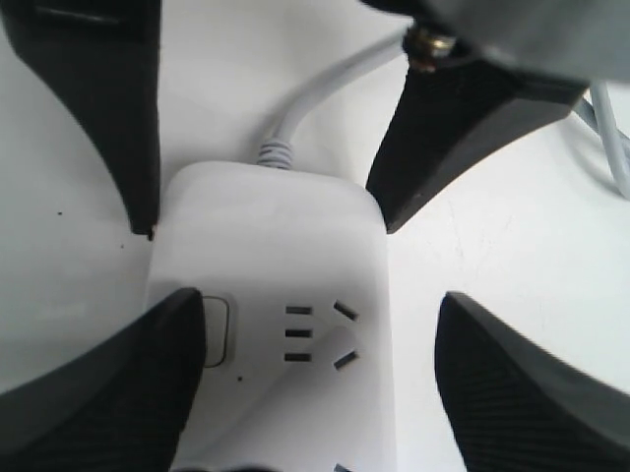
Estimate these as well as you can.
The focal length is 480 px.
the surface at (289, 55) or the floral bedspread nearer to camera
Floral bedspread not found.
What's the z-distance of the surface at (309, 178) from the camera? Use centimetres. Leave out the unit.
15.4
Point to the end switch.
(219, 329)
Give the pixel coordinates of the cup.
Can't see any cup.
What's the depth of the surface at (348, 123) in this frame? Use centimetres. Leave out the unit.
19.8
